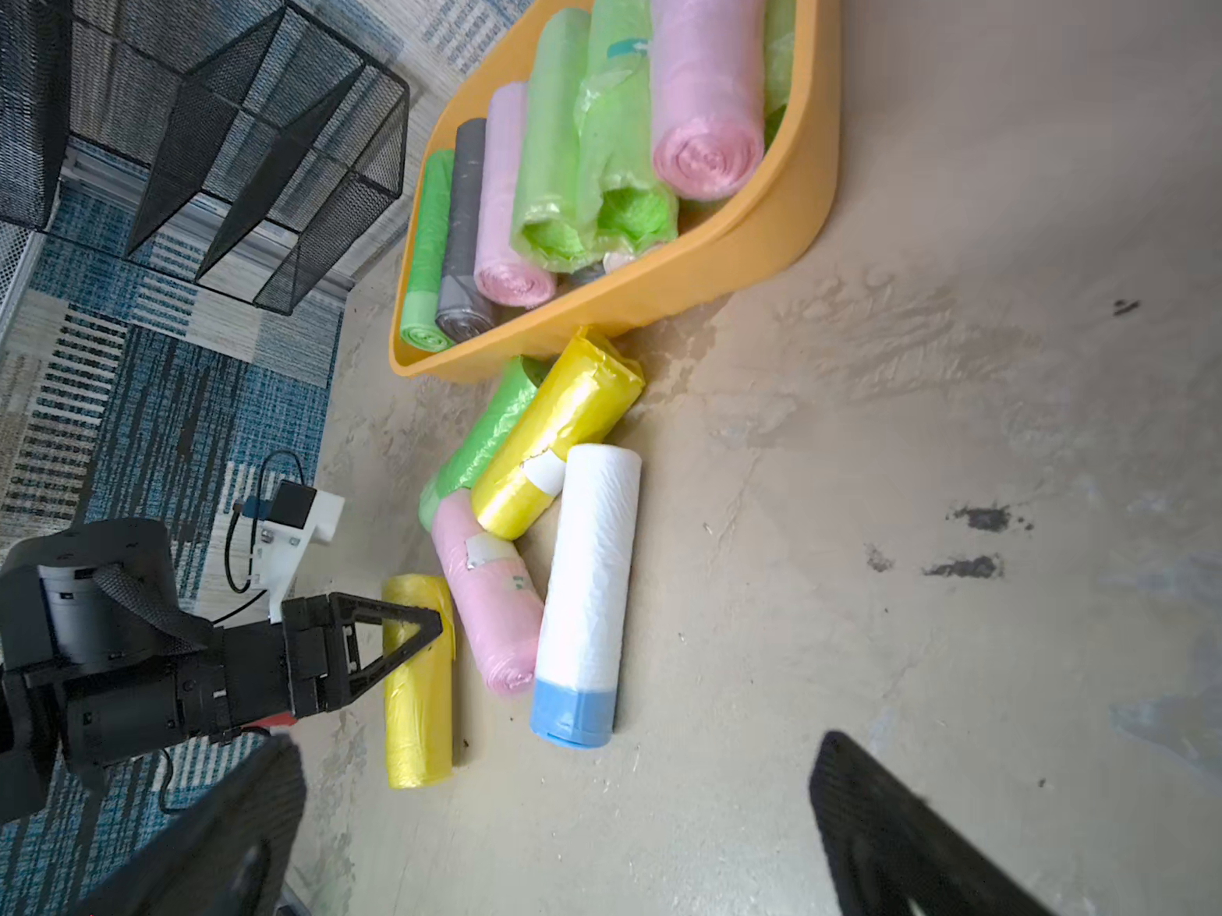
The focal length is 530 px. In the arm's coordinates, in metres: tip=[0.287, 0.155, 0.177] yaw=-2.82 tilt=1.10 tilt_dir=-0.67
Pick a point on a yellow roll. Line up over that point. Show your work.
Yellow roll: at (591, 387)
Spot straight below the gripper: (878, 727)
Gap right in the picture ≈ -0.101 m
Gap up in the picture ≈ 0.161 m
Picture right, in the arm's axes = (cos(yaw), sin(yaw)) = (cos(-2.82), sin(-2.82)) = (-0.949, -0.316)
Picture up, in the arm's axes = (-sin(yaw), cos(yaw)) = (0.316, -0.949)
Move = gap right × picture right + gap up × picture up = -0.101 × (-0.949, -0.316) + 0.161 × (0.316, -0.949) = (0.147, -0.121) m
Target = tip + move = (0.287, 0.155) + (0.147, -0.121) = (0.434, 0.034) m
Distance to move = √(0.147² + (-0.121)²) = 0.190 m
Lined up to begin with (within 0.02 m)? 0.190 ≥ 0.02, so no
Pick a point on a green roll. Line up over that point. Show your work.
Green roll: at (524, 372)
Spot straight below the gripper: (878, 727)
Gap right in the picture ≈ -0.166 m
Gap up in the picture ≈ 0.200 m
Picture right, in the arm's axes = (cos(yaw), sin(yaw)) = (cos(-2.82), sin(-2.82)) = (-0.949, -0.316)
Picture up, in the arm's axes = (-sin(yaw), cos(yaw)) = (0.316, -0.949)
Move = gap right × picture right + gap up × picture up = -0.166 × (-0.949, -0.316) + 0.200 × (0.316, -0.949) = (0.221, -0.137) m
Target = tip + move = (0.287, 0.155) + (0.221, -0.137) = (0.508, 0.018) m
Distance to move = √(0.221² + (-0.137)²) = 0.260 m
Lined up to begin with (within 0.02 m)? 0.260 ≥ 0.02, so no
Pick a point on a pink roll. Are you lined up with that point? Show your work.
Pink roll: at (706, 44)
Spot straight below the gripper: (878, 727)
Gap right in the picture ≈ 0.016 m (as if seen from straight overhead; perspective puts the point's pixel left of the landing spot)
Gap up in the picture ≈ 0.243 m
Picture right, in the arm's axes = (cos(yaw), sin(yaw)) = (cos(-2.82), sin(-2.82)) = (-0.949, -0.316)
Picture up, in the arm's axes = (-sin(yaw), cos(yaw)) = (0.316, -0.949)
Move = gap right × picture right + gap up × picture up = 0.016 × (-0.949, -0.316) + 0.243 × (0.316, -0.949) = (0.062, -0.236) m
Target = tip + move = (0.287, 0.155) + (0.062, -0.236) = (0.349, -0.081) m
Distance to move = √(0.062² + (-0.236)²) = 0.244 m
Lined up (within 0.02 m)? 0.244 ≥ 0.02, so no
